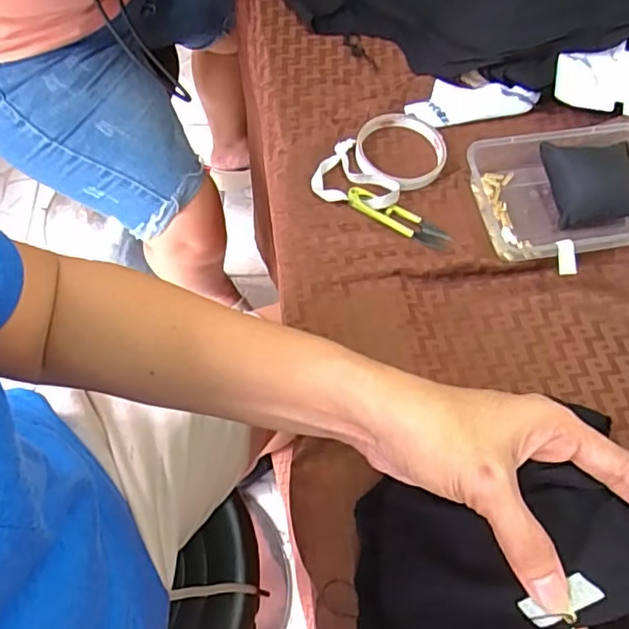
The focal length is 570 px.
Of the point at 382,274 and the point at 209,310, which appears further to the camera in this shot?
the point at 382,274

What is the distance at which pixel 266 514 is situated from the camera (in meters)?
1.029

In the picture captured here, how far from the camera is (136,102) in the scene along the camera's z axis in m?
0.736

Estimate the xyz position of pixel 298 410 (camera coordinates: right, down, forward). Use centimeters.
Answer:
(-0.9, 5.0, 30.2)

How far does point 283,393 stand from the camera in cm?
30.1

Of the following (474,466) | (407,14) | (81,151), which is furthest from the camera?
(81,151)

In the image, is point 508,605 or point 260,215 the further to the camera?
point 260,215

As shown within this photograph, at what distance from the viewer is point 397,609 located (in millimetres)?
362

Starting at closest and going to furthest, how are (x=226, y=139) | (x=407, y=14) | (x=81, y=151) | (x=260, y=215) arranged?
1. (x=407, y=14)
2. (x=81, y=151)
3. (x=260, y=215)
4. (x=226, y=139)

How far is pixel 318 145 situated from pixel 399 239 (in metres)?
0.122

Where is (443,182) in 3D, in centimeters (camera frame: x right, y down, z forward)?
(12.0, -12.4, 53.4)

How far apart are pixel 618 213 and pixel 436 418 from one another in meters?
0.352

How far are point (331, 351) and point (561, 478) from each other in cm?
12.7

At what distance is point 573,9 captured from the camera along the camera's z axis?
540mm

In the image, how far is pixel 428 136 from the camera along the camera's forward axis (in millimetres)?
556

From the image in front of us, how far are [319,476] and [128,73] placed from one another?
60.1 centimetres

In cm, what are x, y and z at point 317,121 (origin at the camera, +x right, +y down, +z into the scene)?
(0.2, -18.7, 54.9)

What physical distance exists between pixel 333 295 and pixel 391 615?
9.35 inches

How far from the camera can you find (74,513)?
358 millimetres

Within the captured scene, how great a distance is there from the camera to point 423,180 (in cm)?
52.7

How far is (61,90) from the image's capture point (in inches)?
27.46

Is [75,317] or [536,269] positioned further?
[536,269]

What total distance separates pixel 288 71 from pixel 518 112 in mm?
236
